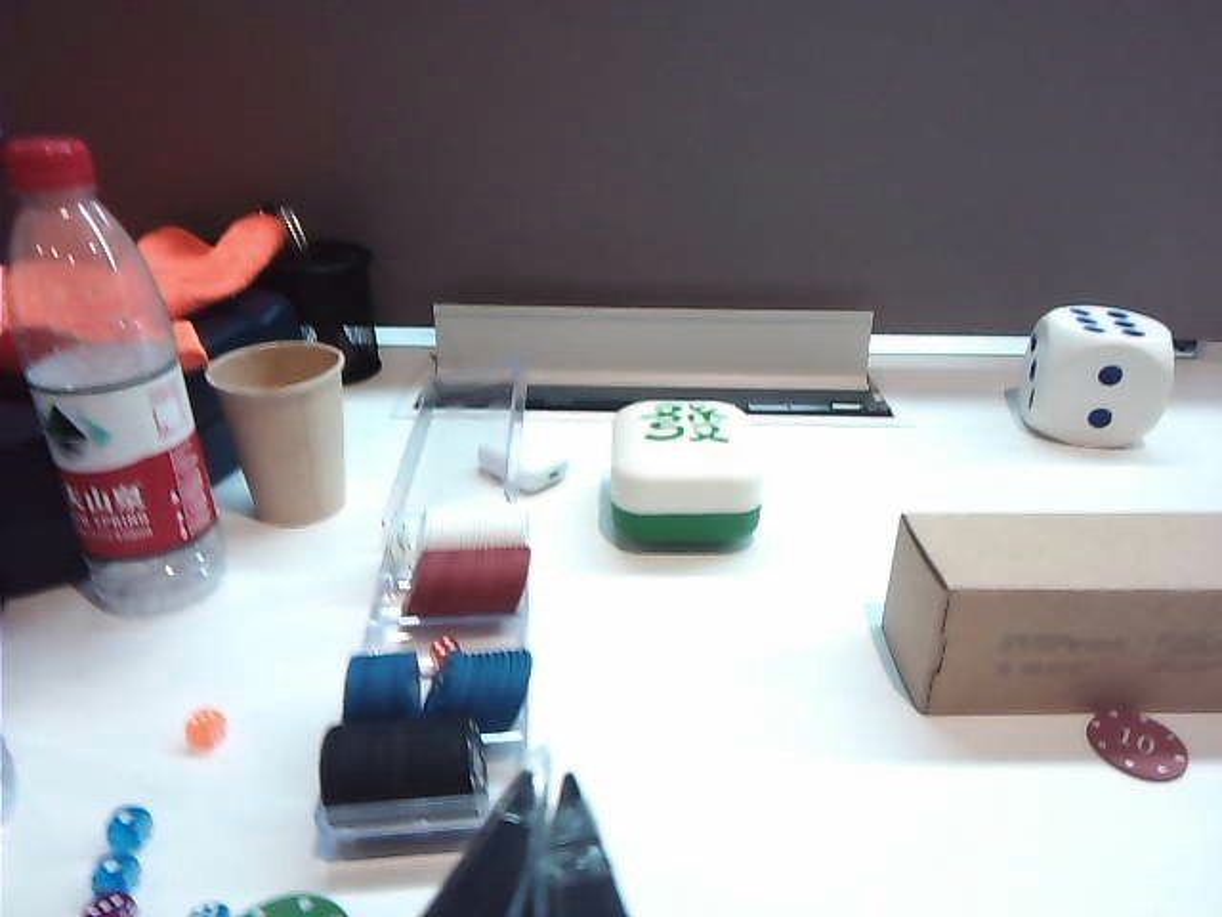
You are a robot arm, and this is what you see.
Q1. Suppose the wrist-camera picture is spun 180 degrees. Of the red chip at (x=1131, y=740) or the paper cup, which ends up closer to the image's top?
A1. The red chip.

Q2. In image coordinates where x increases rightward, what sign, positive or negative, does the horizontal displacement from the paper cup to the red chip at (x=1131, y=740) have?
A2. Positive.

Q3. At the same distance, could all of the red chip at (x=1131, y=740) be captured in a frame sized to just contain the paper cup?
A3. Yes.

Q4. To swap the bottle at (x=86, y=306) and the paper cup, which way should someone at the camera slide the bottle at (x=86, y=306), left or right?
A4. Right.

Q5. Would the bottle at (x=86, y=306) be in the half of this photo touching the neighbouring image if the neighbour went on the left?
A5. Yes.

Q6. A slot cut to match the width of the red chip at (x=1131, y=740) is used for the bottle at (x=86, y=306). Is the slot too narrow or too wide for it?
A6. Too narrow.

